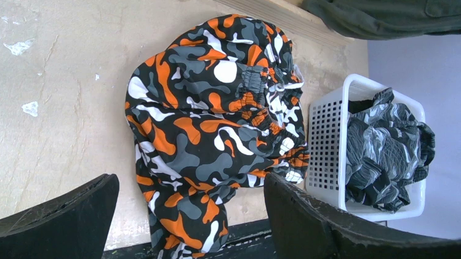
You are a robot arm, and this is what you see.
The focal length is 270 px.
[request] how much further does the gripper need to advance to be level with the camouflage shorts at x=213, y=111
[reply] 0.18m
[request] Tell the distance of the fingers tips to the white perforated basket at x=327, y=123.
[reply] 0.43m
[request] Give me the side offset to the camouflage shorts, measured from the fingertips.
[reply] 0.02m right
